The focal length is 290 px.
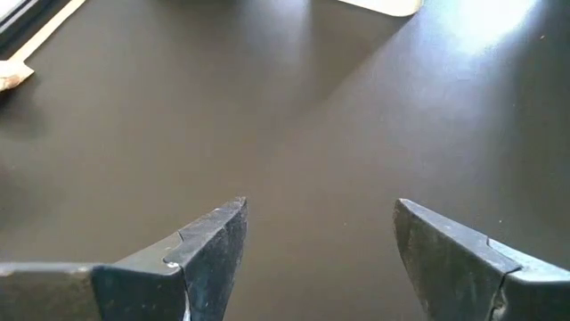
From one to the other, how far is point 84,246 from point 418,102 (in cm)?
27.9

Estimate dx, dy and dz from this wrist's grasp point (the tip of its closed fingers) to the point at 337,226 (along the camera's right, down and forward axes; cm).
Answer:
(2.4, 2.4, 9.0)

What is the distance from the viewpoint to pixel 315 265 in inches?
7.43

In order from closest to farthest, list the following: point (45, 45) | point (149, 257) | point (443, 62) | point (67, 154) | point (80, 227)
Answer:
point (149, 257) → point (80, 227) → point (67, 154) → point (443, 62) → point (45, 45)

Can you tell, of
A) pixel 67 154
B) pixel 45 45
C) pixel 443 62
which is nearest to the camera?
pixel 67 154

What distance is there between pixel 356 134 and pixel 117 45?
0.827 ft

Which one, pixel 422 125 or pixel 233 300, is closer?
pixel 233 300

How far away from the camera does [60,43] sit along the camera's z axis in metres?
0.29

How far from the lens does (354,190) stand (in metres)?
0.21

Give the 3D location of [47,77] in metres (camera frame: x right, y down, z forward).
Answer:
(-0.228, -0.082, 0.271)

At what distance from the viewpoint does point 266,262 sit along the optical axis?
7.51 inches

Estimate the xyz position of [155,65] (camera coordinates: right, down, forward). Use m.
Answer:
(-0.126, -0.093, 0.274)

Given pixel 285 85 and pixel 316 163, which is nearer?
pixel 316 163

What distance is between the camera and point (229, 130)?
9.36 inches

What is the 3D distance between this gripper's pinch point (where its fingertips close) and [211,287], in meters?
0.05

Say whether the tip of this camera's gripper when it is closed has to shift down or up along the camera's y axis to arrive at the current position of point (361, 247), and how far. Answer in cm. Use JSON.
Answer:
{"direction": "down", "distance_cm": 3.7}

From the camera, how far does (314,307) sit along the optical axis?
0.18 meters

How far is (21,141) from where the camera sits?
0.24 m

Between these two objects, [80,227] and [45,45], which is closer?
[80,227]

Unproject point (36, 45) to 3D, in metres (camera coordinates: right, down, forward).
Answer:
(-0.254, -0.120, 0.289)

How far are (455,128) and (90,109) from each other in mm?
311

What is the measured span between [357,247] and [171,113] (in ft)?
0.61

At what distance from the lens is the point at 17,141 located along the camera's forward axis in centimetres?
23.9

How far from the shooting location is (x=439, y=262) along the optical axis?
0.242ft

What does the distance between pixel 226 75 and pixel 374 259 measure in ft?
0.65

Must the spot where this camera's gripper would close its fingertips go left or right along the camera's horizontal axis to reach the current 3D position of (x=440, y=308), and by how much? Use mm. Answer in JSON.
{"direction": "right", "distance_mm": 29}

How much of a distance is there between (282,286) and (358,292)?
0.157 ft
